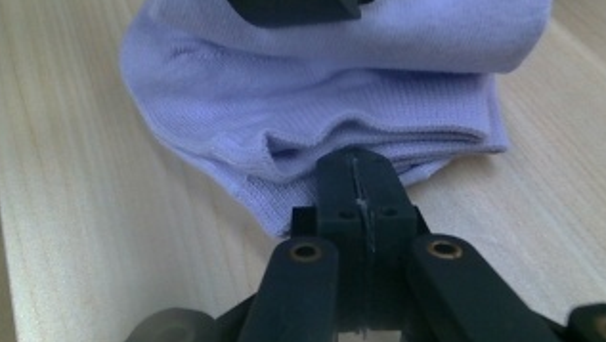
Question: Which would the camera see as farther away: pixel (79, 281) or the soft knitted lilac cloth at (329, 94)?
Answer: Pixel (79, 281)

Question: Tell me the distance from the viewpoint to pixel (316, 54). (Unit: inches) Round it. Say it as you would aloud.
Answer: Four inches

Question: Pixel (43, 165) is how far from the soft knitted lilac cloth at (329, 94)? (Unit: inches) Round it. Say it as you would aloud.
Answer: Four inches

Question: So how far away from us is pixel (379, 295) in this picture? (Unit: inches) Round it. Say it as you would aloud.
Answer: Three inches

Question: Which one is deeper in the image, pixel (43, 165) or pixel (339, 35)?
Answer: Pixel (43, 165)

Question: Next, the distance between pixel (488, 234) and pixel (264, 235). (Unit: inches) Round it. Say it as you would aloud.
Answer: Two inches

